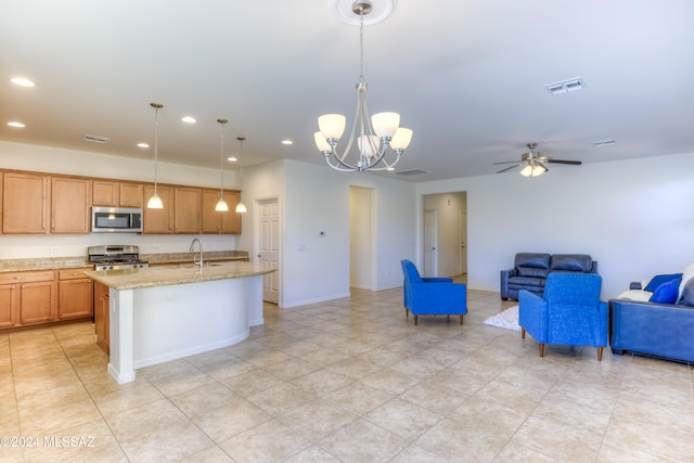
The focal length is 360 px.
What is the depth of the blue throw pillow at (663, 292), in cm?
390.3
